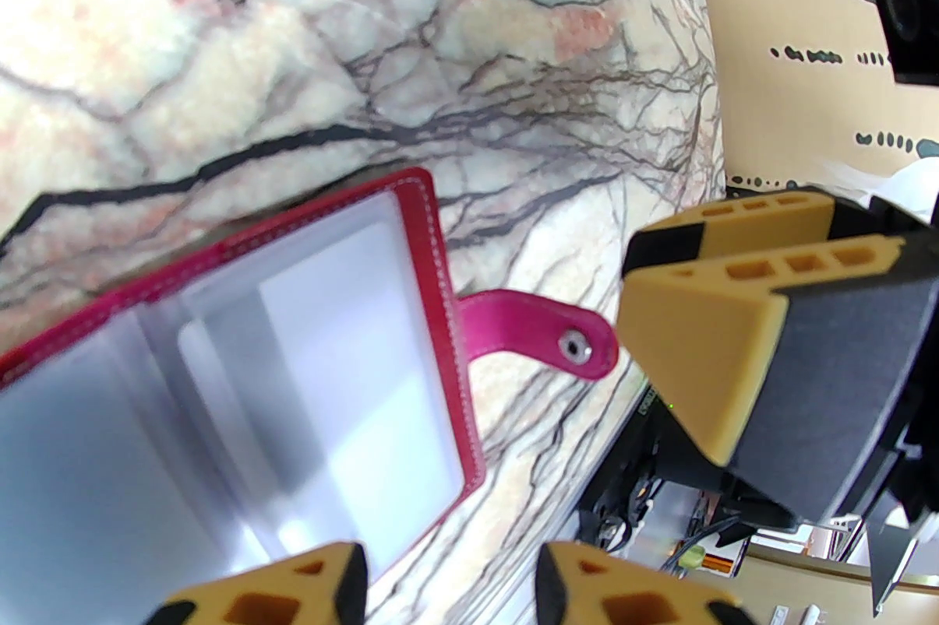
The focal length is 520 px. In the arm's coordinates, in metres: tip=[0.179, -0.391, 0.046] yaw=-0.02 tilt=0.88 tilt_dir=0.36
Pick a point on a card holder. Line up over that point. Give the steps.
Card holder: at (268, 397)
Spot straight below the gripper: (329, 493)
Gap right in the image ~ -0.013 m
Gap up in the image ~ 0.027 m
Image right, in the arm's axes = (cos(yaw), sin(yaw)) = (cos(-0.02), sin(-0.02)) = (1.000, -0.020)
Image up, in the arm's axes = (-sin(yaw), cos(yaw)) = (0.020, 1.000)
Move = gap right * image right + gap up * image up = -0.013 * (1.000, -0.020) + 0.027 * (0.020, 1.000) = (-0.012, 0.027) m
Goal = tip + move = (0.179, -0.391) + (-0.012, 0.027) = (0.167, -0.364) m
Distance to move = sqrt((-0.012)**2 + 0.027**2) = 0.030 m
Lined up already (within 0.02 m)? 0.030 >= 0.02, so no
